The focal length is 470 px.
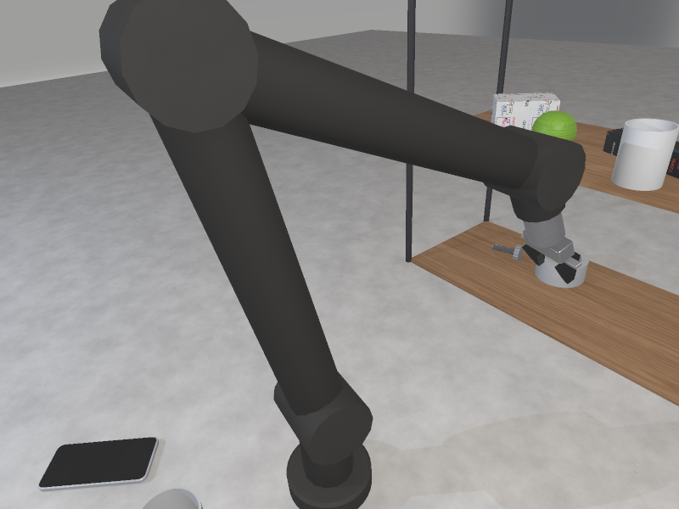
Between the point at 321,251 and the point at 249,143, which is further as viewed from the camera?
the point at 321,251

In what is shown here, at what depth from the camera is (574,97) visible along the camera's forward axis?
241.2cm

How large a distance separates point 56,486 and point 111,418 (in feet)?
0.427

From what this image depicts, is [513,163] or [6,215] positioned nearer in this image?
[513,163]

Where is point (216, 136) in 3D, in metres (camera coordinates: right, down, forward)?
(-0.092, -0.089, 0.354)

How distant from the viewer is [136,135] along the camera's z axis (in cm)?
233.5

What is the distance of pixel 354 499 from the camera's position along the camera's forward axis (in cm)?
61.9

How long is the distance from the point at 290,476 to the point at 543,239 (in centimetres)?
48.9

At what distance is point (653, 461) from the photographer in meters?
0.670

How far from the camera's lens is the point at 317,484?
63.2cm

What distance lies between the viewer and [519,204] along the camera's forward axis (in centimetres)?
65.1

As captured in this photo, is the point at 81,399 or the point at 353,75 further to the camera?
the point at 81,399

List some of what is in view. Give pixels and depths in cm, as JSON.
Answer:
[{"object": "phone", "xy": [99, 464], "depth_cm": 71.5}]

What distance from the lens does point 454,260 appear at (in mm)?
1152

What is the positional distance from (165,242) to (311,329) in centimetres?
97.3

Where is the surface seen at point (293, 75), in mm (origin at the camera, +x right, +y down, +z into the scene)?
(-36, -140, 369)

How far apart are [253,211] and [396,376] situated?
542mm

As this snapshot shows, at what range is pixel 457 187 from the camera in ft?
5.054
